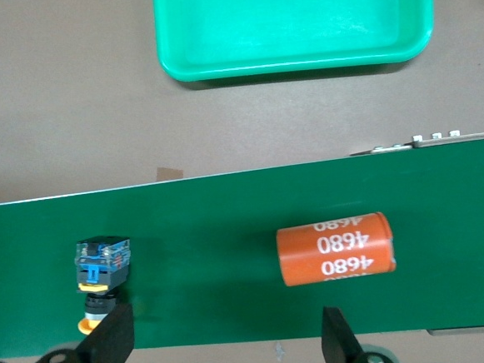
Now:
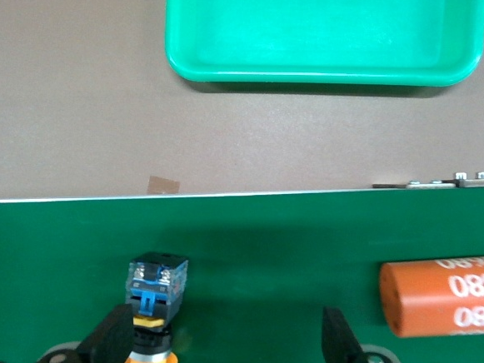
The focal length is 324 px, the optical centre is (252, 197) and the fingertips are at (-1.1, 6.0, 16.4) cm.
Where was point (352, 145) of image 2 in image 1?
[329, 122]
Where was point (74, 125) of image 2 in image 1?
[88, 130]
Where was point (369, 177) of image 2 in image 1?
[347, 149]
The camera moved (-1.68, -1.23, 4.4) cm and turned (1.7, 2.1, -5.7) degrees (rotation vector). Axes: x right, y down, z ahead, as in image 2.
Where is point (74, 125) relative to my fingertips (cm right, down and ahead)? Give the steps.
Same point in image 1: (88, 130)
Lens distortion: small
With the camera's turn undone = (88, 130) rotated by (-1.7, -2.1, 5.7) degrees = (81, 122)
Parallax in x = 81 - 74 = 7 px, too small to triangulate
Estimated depth ≈ 30.3 cm
Right of the camera ≈ -16.8 cm
Down from the camera ≈ -6.9 cm
From the fingertips = (right, down, depth) - fingertips = (-16.8, -6.9, 30.3) - (-1.1, 6.0, 16.4) = (-15.7, -12.9, 13.9) cm
If I closed now, would that point be between the fingertips? no
